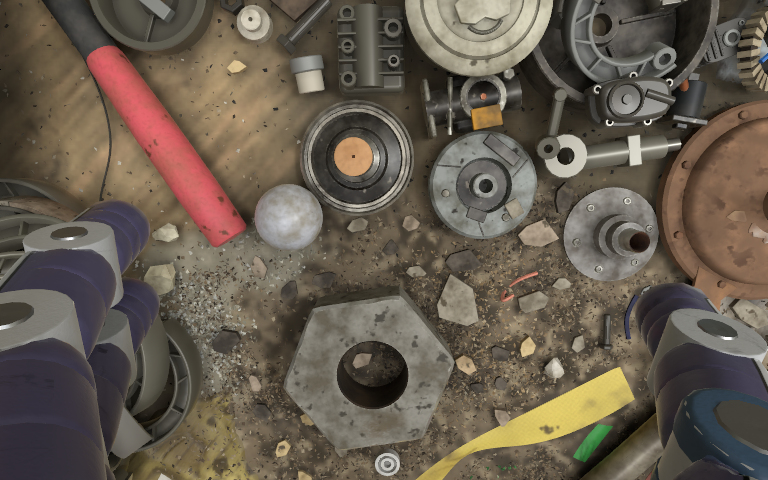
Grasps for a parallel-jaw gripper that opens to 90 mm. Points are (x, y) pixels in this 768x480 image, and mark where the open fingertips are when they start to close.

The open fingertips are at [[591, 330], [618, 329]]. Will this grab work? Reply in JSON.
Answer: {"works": true}

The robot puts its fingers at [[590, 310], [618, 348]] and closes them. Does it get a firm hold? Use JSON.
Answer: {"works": false, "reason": "slips"}

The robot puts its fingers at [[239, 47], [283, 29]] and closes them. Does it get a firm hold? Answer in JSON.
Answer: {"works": false, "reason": "slips"}

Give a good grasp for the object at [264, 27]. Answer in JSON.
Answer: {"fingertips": [[236, 45], [277, 6]]}

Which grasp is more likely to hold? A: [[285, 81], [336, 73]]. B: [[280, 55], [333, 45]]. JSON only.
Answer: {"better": "A", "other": "slips"}

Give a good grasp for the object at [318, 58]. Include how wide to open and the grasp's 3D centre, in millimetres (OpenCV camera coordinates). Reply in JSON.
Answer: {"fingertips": [[284, 82], [337, 74]], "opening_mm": 50, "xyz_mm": [-68, -150, 430]}

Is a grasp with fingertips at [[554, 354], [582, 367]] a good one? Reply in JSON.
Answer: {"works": false, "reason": "slips"}

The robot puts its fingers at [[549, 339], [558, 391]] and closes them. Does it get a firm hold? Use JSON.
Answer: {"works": true}

